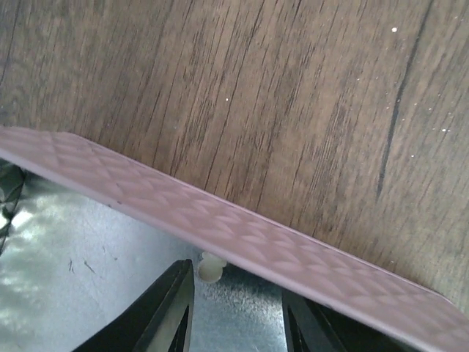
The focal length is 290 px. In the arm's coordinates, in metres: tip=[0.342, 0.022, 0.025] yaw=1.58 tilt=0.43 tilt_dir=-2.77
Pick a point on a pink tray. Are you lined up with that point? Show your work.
Pink tray: pixel (382, 300)
Where the gripper would land: (241, 269)
Offset right in the picture: about 0.038 m
Offset up in the picture: about 0.006 m (measured parallel to the ground, though from here the point appears below the landing spot)
Picture right, in the arm's axes = (cos(yaw), sin(yaw)) = (cos(1.58), sin(1.58)) = (-0.009, 1.000)
Picture up, in the arm's axes = (-sin(yaw), cos(yaw)) = (-1.000, -0.009)
Move = offset right * picture right + offset up * picture up = 0.038 * (-0.009, 1.000) + 0.006 * (-1.000, -0.009) = (-0.006, 0.038) m
New position = tip + move = (0.342, 0.022) + (-0.006, 0.038) = (0.336, 0.060) m
Distance to move = sqrt((-0.006)^2 + 0.038^2) = 0.038 m
Lined up (within 0.02 m)? 0.038 >= 0.02, so no
